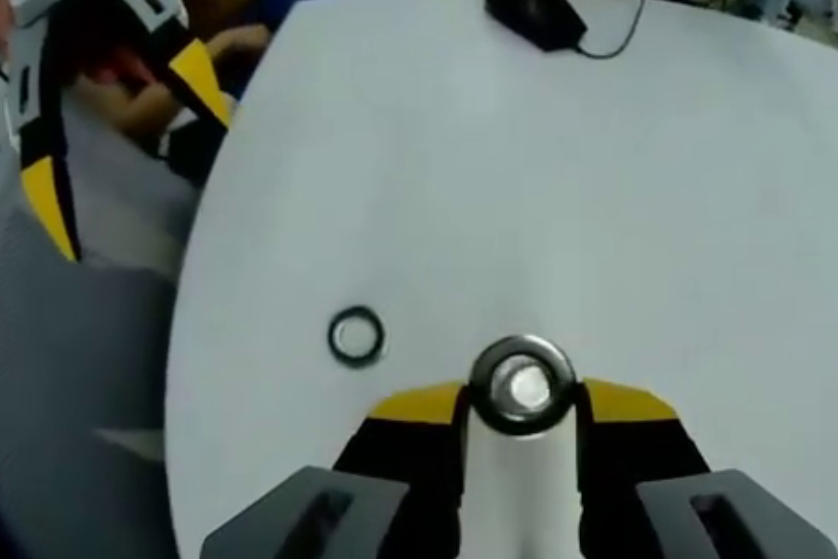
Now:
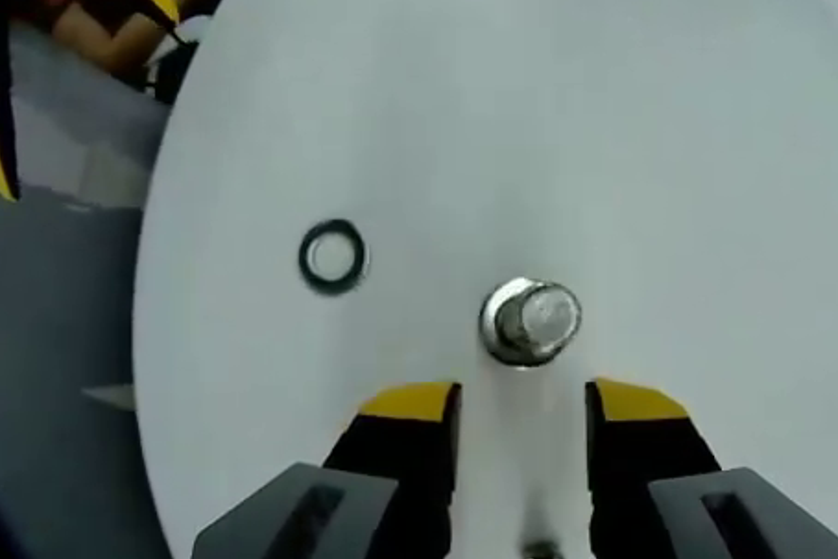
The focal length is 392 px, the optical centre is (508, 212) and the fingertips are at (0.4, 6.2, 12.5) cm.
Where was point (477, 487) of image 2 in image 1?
[475, 522]
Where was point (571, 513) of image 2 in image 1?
[558, 546]
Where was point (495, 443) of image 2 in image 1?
[494, 479]
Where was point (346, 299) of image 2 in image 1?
[369, 372]
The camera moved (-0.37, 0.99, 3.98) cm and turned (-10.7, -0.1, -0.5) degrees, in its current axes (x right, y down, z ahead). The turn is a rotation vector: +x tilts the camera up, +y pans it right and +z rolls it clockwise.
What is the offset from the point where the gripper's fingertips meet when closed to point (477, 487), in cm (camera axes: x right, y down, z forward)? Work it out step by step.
Match in image 1: (475, 522)
Lens distortion: too large to triangulate
Depth by eye ≈ 13.7 cm
Right of the camera ≈ -1.3 cm
Down from the camera ≈ 11.8 cm
Offset = (right, down, depth) − fingertips = (-1.3, 11.8, 13.7) − (0.4, 6.2, 12.5) = (-1.7, 5.6, 1.2) cm
If I closed now, would that point be between the fingertips? no
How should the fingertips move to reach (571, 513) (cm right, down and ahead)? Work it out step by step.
Match in image 1: (558, 546)
Lens distortion: too large to triangulate
Depth by eye ≈ 13.5 cm
Right of the camera ≈ 2.8 cm
Down from the camera ≈ 13.5 cm
Offset = (right, down, depth) − fingertips = (2.8, 13.5, 13.5) − (0.4, 6.2, 12.5) = (2.4, 7.3, 1.0) cm
If I closed now, would that point be between the fingertips? no
